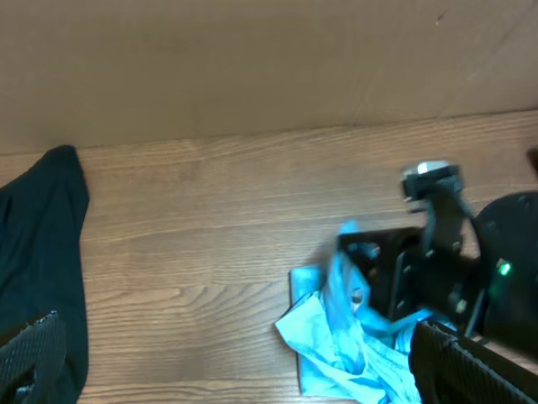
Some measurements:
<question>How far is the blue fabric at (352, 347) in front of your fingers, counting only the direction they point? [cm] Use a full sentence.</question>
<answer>The remaining forward travel before the fingers are even with the blue fabric at (352, 347) is 23.9cm.</answer>
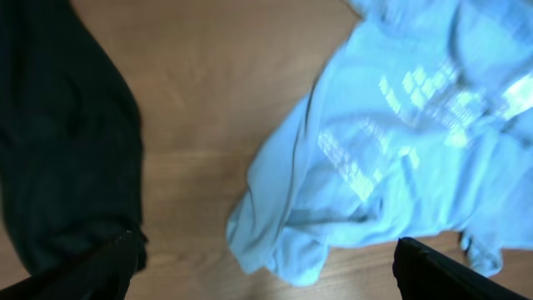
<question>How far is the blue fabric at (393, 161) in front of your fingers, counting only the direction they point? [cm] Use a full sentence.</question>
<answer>The remaining forward travel before the fingers are even with the blue fabric at (393, 161) is 28.3cm.</answer>
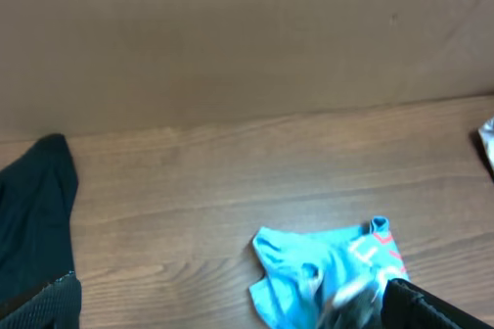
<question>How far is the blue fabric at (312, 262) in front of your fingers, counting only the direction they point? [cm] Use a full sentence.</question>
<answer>The remaining forward travel before the fingers are even with the blue fabric at (312, 262) is 29.3cm.</answer>
